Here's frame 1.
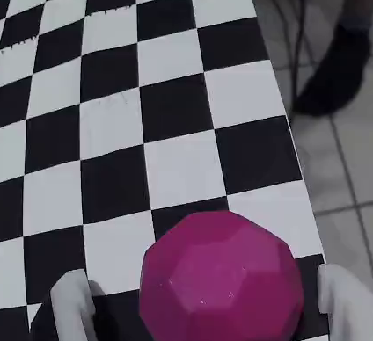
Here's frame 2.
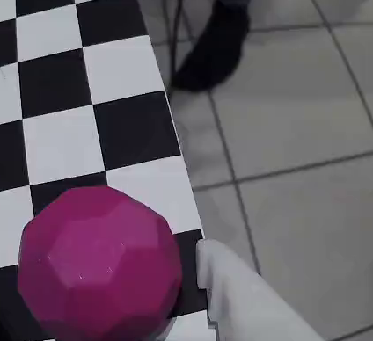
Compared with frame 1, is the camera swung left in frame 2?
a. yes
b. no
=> b
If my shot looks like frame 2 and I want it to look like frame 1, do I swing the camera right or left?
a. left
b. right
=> a
